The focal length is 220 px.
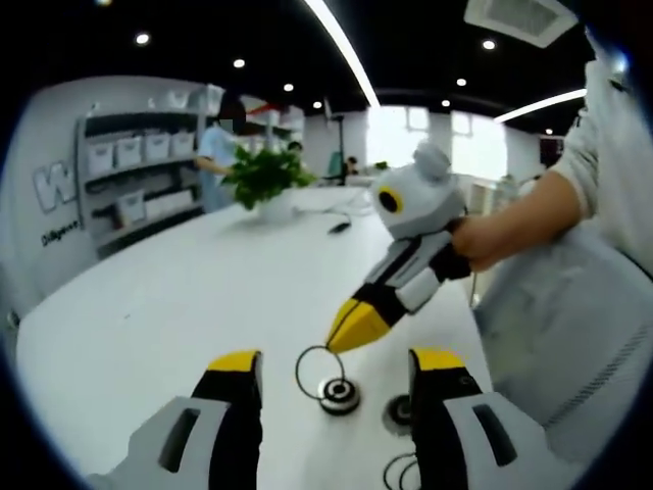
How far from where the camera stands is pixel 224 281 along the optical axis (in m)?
0.41

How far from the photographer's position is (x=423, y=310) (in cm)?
31.1

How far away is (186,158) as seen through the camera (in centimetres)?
171.0

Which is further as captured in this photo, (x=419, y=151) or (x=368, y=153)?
(x=368, y=153)

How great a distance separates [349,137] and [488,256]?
5.43 meters

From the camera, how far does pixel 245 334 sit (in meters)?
0.27

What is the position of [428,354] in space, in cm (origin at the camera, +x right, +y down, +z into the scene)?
(4.8, 5.2, 9.1)

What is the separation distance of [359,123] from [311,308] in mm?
5438

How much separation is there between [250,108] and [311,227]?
3.73 meters

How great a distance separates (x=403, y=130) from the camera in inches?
173.50

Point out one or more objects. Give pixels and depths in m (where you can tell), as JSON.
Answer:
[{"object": "rubber ring", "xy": [318, 347]}, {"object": "metal wheel", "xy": [340, 394], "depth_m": 0.174}]

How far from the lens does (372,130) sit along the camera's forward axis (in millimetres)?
4626

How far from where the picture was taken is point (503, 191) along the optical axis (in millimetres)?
2851

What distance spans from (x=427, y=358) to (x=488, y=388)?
18.3 cm

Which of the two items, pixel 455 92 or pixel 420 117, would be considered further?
pixel 420 117

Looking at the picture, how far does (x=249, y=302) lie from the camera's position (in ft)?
1.13

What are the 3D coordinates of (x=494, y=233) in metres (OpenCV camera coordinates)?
(0.158, -0.017, 0.168)

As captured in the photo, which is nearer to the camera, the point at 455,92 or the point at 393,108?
the point at 455,92
